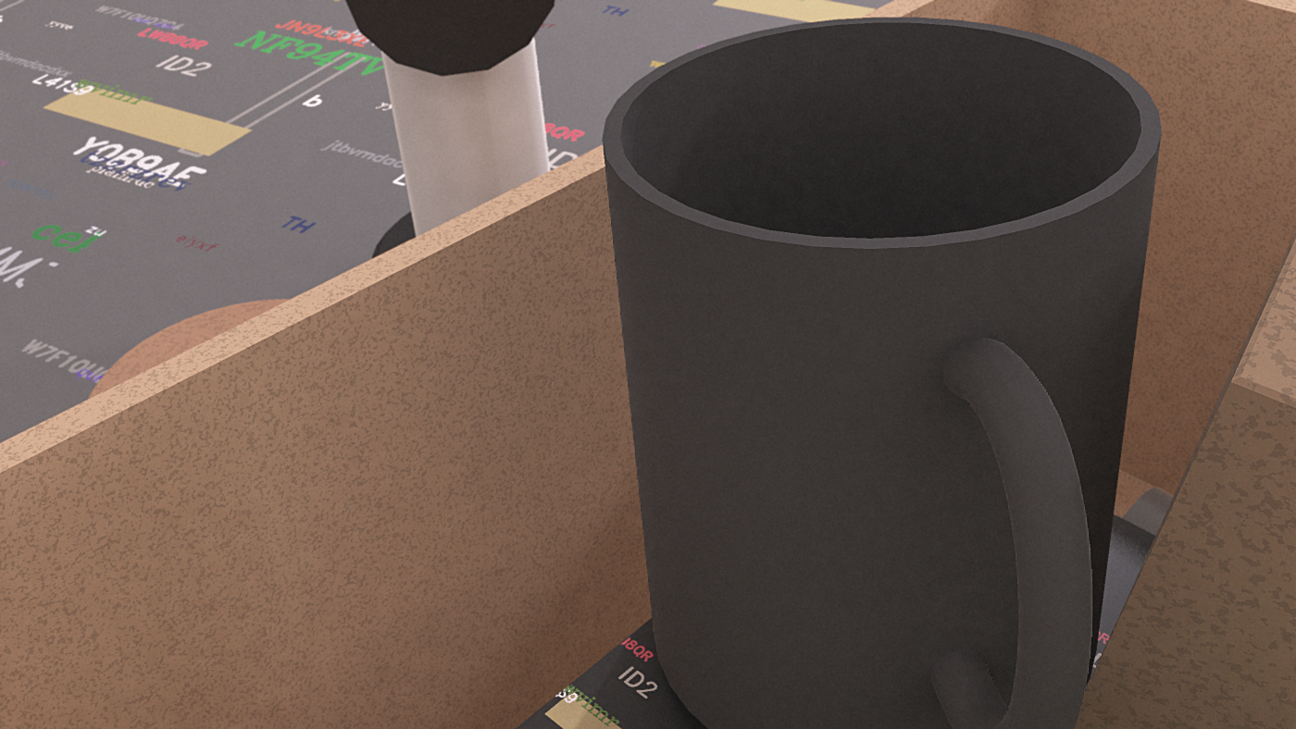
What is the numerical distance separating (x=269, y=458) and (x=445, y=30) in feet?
0.732

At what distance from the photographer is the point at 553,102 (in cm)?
74.1

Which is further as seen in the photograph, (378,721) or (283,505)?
(378,721)

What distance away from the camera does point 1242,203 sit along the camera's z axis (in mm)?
405

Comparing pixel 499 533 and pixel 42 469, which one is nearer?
pixel 42 469

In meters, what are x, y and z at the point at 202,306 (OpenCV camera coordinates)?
(-0.186, -0.024, 0.609)

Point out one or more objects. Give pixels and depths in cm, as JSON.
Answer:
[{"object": "mug", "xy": [871, 362], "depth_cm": 21.6}]

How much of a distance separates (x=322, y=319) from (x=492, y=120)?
0.771ft

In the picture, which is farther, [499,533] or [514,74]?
[514,74]

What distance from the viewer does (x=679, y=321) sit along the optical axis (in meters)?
0.230

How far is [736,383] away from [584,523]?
0.156 m

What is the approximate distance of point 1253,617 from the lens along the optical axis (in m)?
0.219

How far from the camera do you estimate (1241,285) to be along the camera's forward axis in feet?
1.370

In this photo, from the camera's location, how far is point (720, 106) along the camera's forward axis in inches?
10.99

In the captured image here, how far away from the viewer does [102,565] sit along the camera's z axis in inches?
10.90

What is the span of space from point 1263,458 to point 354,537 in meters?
0.193

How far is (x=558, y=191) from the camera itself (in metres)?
0.322

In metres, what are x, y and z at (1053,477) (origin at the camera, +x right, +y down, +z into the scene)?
(0.054, 0.015, 0.196)
